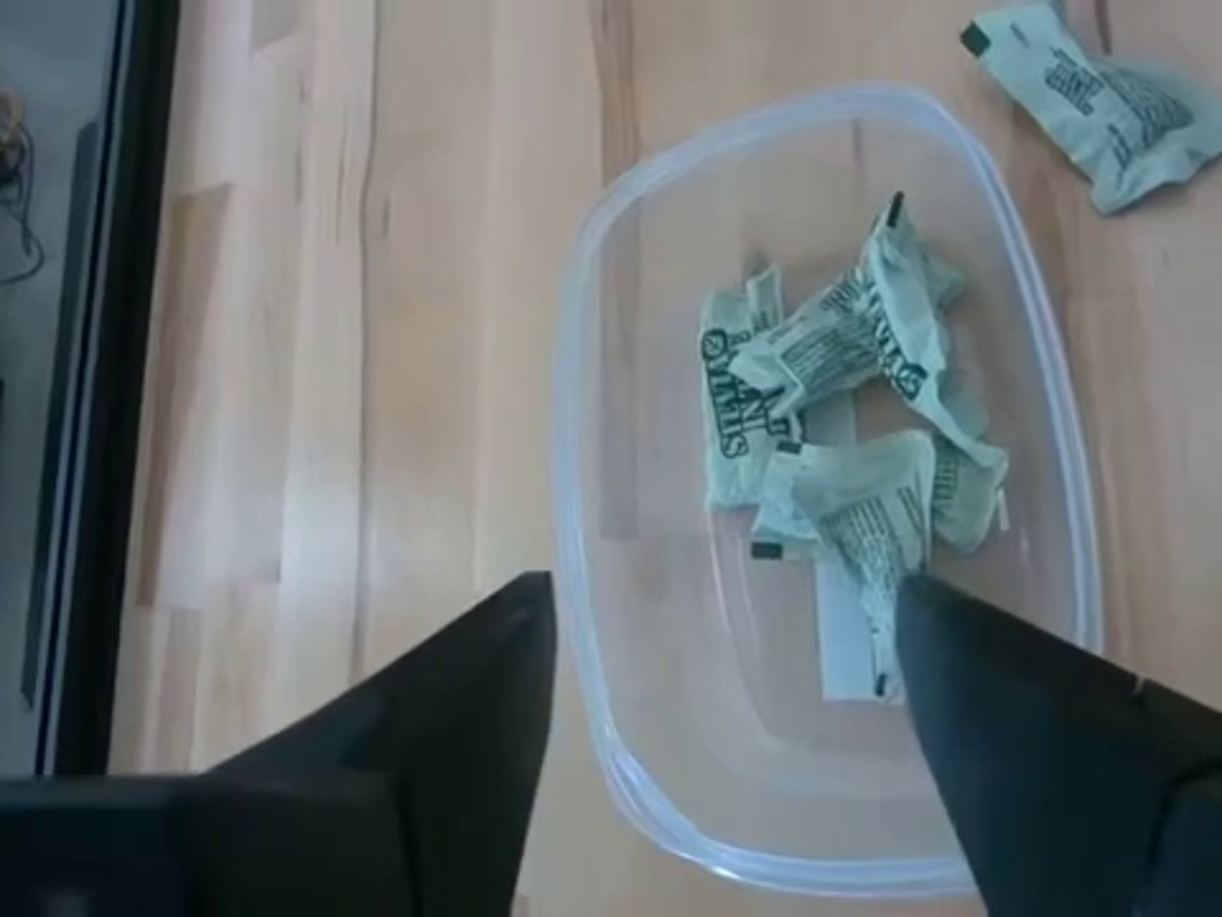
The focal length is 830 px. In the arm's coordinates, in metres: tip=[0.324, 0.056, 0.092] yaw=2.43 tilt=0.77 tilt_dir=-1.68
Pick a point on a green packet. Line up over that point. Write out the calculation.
Green packet: pixel (1136, 123)
Going straight down, the gripper lands at: (889, 639)
Gap right in the image ≈ 0.062 m
Gap up in the image ≈ 0.100 m
Image right, in the arm's axes = (cos(yaw), sin(yaw)) = (cos(2.43), sin(2.43)) = (-0.757, 0.653)
Image up, in the arm's axes = (-sin(yaw), cos(yaw)) = (-0.653, -0.757)
Move = gap right * image right + gap up * image up = 0.062 * (-0.757, 0.653) + 0.100 * (-0.653, -0.757) = (-0.112, -0.035) m
Target = tip + move = (0.324, 0.056) + (-0.112, -0.035) = (0.212, 0.021) m
Length of the move = sqrt((-0.112)^2 + (-0.035)^2) = 0.117 m
Already lined up (within 0.02 m)? 0.117 >= 0.02, so no
